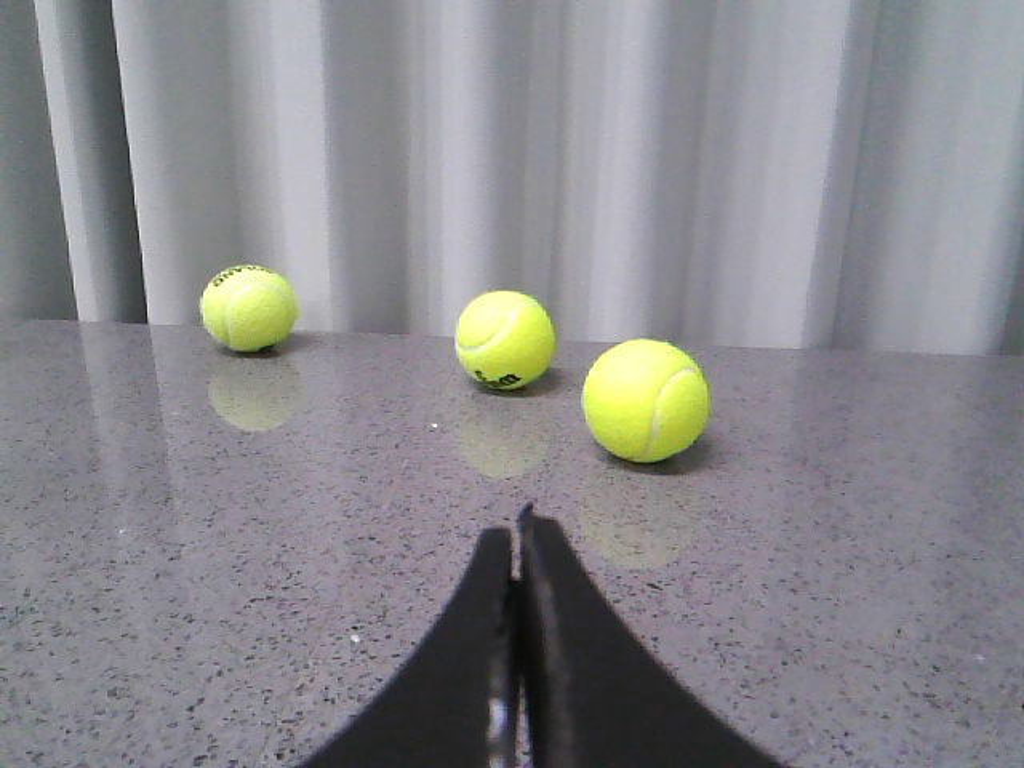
(1) Does the tennis ball at (645, 388) surpass 43mm in width?
Solution: Yes
(2) At what distance from the camera does the tennis ball at (645, 388) appear? [millimeters]
Solution: 399mm, roughly.
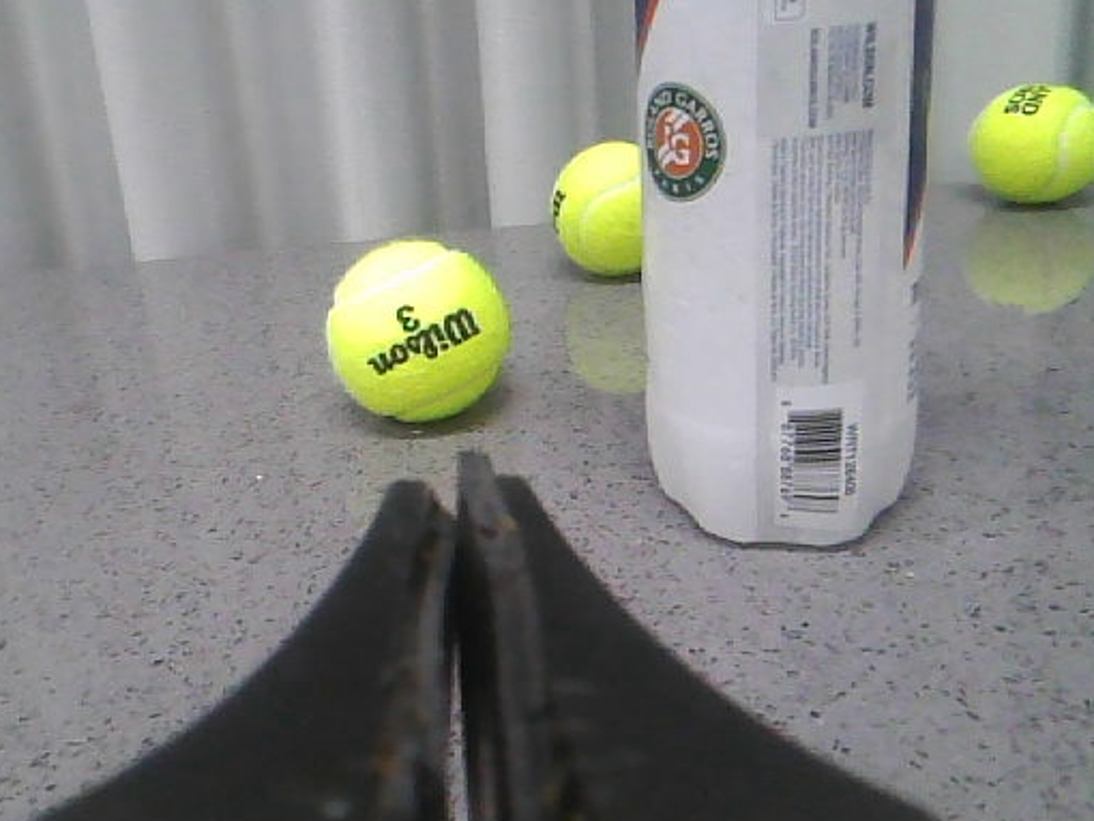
(3) At what distance from the camera does the tennis ball at (419, 324) appear? [millimeters]
Solution: 367mm, roughly.
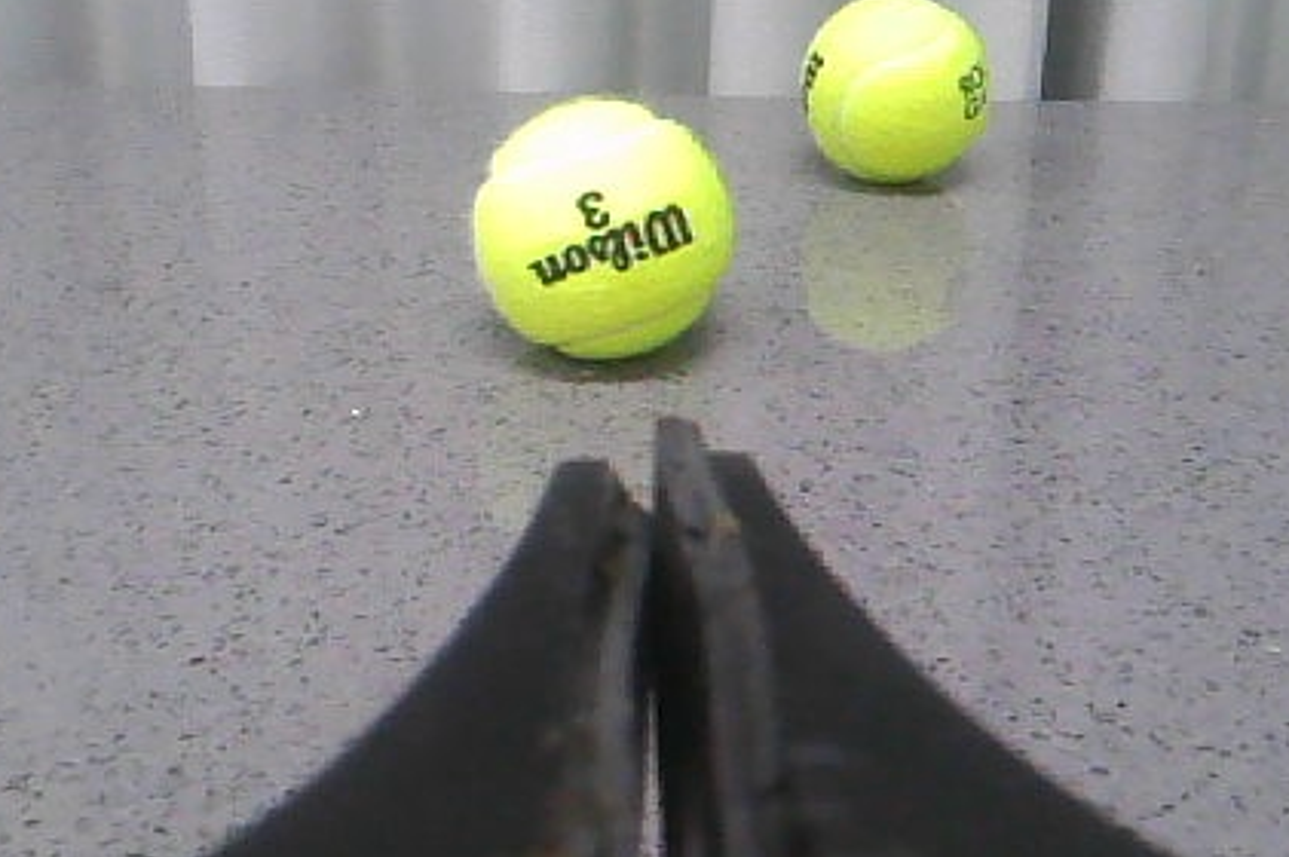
(4) At what distance from the camera does the tennis ball at (604, 203) appear? [millimeters]
Solution: 367mm, roughly.
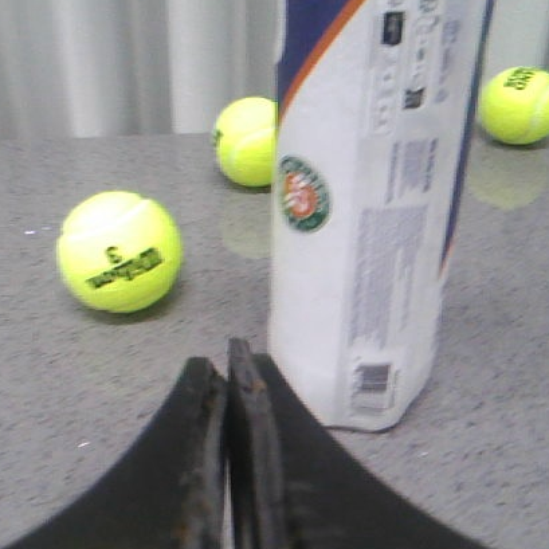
(5) At what distance from the camera does the tennis ball at (118, 244) appear? [millimeters]
Solution: 342mm, roughly.
